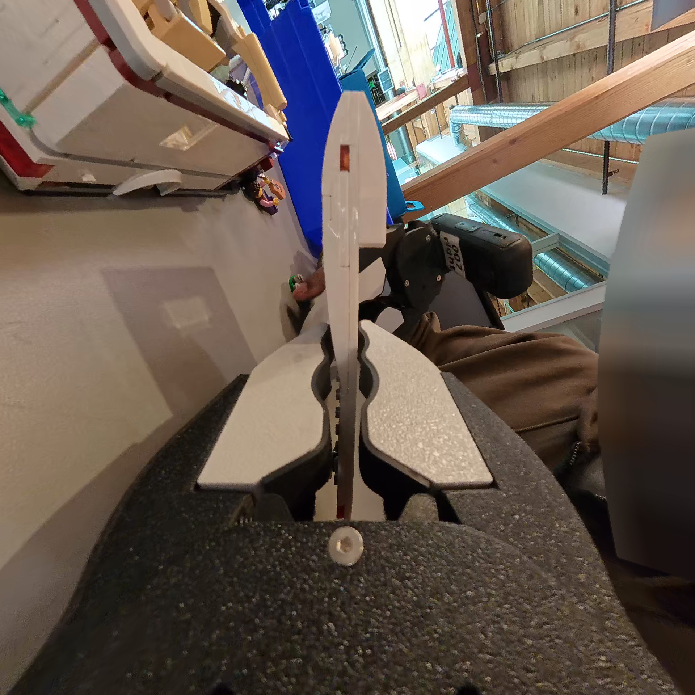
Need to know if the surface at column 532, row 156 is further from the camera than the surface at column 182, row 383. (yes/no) Yes.
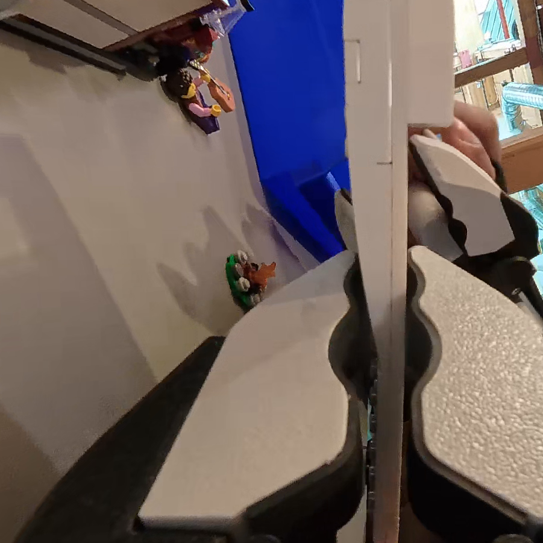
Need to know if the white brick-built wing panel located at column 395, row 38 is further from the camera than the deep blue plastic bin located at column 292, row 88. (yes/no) No.
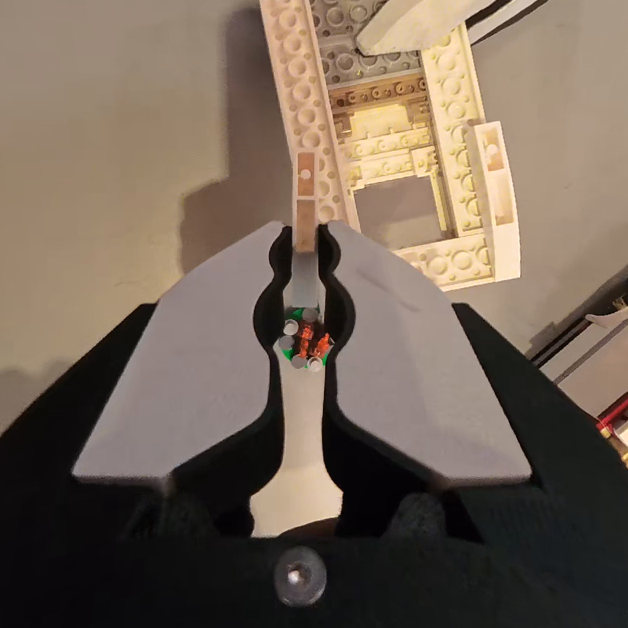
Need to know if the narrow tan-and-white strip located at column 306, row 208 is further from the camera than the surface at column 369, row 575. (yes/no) Yes.
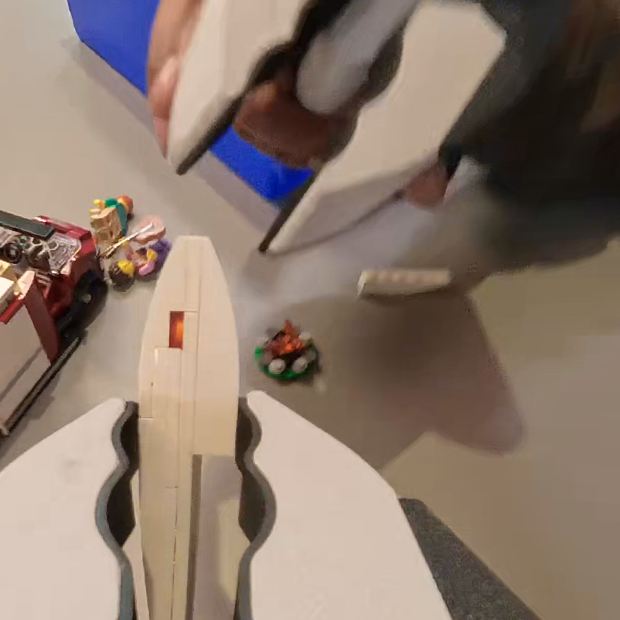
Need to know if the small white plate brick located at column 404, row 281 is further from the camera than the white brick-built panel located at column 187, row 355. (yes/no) Yes.
